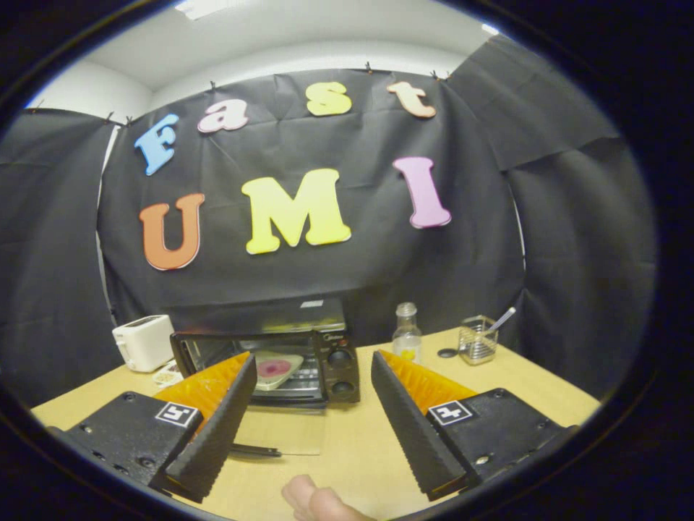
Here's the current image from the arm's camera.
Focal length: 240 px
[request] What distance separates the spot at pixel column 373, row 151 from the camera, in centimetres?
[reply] 79.3 centimetres.
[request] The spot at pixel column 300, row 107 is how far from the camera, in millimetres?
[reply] 773 millimetres.
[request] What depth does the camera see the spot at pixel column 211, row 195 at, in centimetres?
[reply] 71.5 centimetres.
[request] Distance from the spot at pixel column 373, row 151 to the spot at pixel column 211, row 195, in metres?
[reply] 0.632 metres.
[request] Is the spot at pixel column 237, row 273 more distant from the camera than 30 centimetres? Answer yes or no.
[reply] Yes.
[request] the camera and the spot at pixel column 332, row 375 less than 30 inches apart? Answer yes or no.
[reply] Yes.
